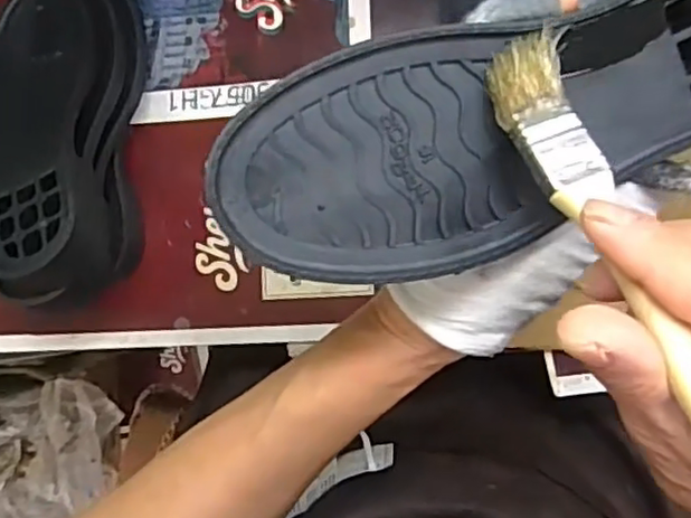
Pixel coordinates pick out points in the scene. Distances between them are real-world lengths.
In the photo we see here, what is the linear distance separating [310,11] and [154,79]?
0.116 m

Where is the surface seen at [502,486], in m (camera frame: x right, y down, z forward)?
(0.087, 0.123, 0.396)

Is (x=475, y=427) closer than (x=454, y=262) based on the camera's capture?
No

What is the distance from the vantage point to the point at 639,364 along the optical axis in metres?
0.183

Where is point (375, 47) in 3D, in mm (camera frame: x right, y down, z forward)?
(10, -66, 220)

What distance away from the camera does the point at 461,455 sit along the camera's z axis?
42.5 cm

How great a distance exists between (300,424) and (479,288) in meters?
0.098

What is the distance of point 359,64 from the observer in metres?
0.222

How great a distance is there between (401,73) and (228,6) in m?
0.296

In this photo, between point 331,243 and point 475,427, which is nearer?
point 331,243

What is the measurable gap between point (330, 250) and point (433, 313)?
5.7 centimetres

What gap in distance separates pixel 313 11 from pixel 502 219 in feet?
0.926

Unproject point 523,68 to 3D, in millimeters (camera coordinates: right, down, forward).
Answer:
(57, -60, 221)

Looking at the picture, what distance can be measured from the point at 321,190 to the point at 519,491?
0.250m

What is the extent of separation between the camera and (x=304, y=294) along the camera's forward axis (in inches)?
18.26

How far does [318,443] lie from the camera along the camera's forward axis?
1.002 ft

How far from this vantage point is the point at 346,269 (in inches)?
9.02

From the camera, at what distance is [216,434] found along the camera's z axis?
1.038 feet

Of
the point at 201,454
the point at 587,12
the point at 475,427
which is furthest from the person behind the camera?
the point at 475,427

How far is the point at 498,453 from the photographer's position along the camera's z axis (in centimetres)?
42.5

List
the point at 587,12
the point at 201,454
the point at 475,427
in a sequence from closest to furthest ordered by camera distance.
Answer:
the point at 587,12 < the point at 201,454 < the point at 475,427

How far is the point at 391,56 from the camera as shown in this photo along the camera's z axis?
0.733 ft

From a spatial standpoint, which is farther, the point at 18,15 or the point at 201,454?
the point at 18,15
